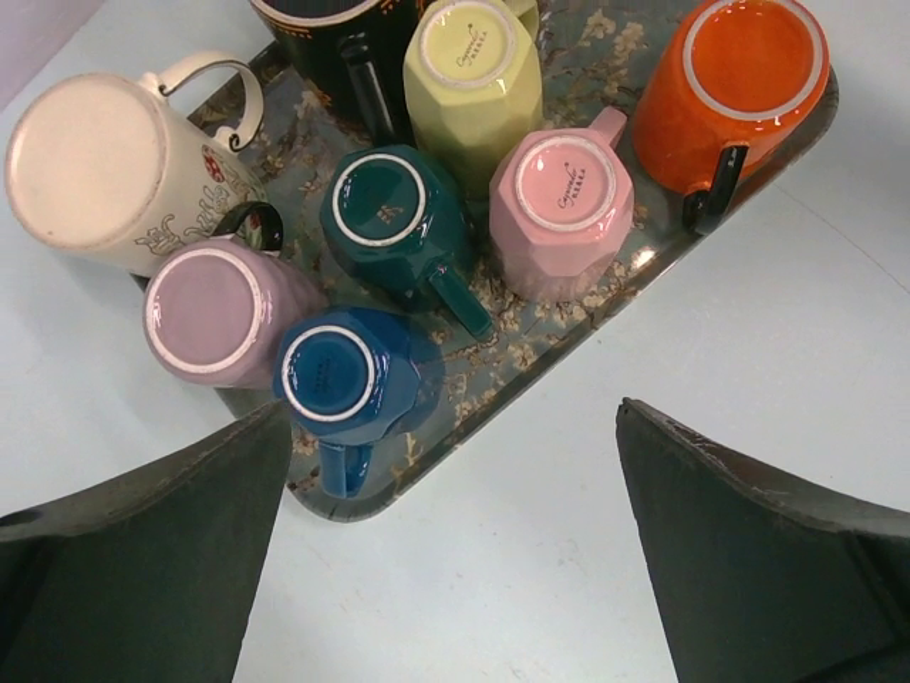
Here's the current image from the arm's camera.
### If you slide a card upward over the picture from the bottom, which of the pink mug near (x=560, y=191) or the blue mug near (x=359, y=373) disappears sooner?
the blue mug

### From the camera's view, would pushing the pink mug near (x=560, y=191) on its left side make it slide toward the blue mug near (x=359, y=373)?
no

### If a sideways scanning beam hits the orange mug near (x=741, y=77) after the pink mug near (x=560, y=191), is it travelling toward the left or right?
right

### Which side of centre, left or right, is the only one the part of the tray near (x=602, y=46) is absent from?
left

